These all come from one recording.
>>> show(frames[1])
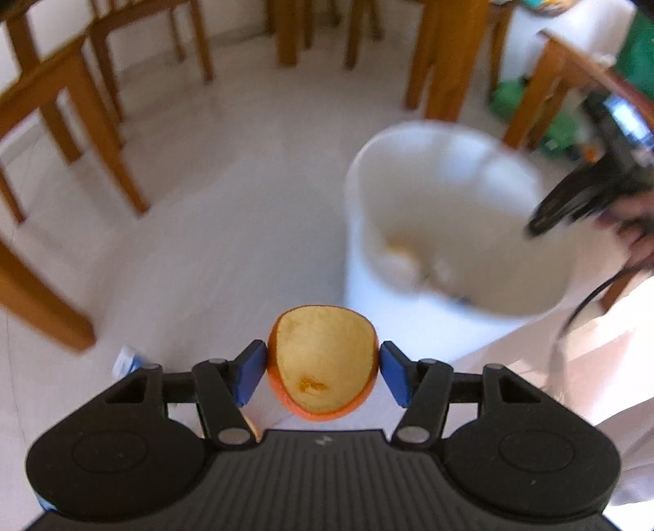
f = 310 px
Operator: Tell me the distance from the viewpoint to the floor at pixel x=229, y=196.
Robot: roughly 591 mm
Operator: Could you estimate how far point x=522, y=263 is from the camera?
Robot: roughly 299 mm
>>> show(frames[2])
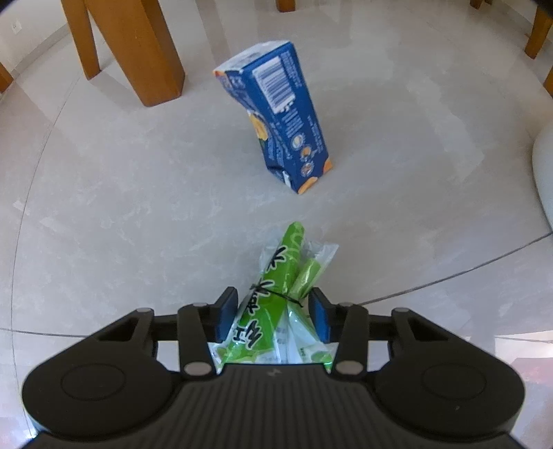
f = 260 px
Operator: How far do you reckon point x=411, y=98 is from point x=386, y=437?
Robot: roughly 298 mm
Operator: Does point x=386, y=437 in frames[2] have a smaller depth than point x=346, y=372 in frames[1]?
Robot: yes
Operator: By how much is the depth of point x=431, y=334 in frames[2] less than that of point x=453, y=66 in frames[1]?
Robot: 347 mm
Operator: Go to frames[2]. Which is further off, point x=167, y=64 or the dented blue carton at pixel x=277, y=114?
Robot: point x=167, y=64
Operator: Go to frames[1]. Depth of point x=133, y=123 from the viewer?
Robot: roughly 758 mm
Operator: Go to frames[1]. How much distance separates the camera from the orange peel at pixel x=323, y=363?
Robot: roughly 125 mm
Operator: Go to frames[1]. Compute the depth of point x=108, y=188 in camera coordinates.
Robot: roughly 614 mm
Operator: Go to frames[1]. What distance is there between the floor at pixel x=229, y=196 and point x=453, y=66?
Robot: roughly 506 mm
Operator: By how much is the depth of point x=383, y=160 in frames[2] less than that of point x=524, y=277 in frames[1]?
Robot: 88 mm
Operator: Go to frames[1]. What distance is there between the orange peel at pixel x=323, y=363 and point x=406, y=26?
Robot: roughly 1512 mm
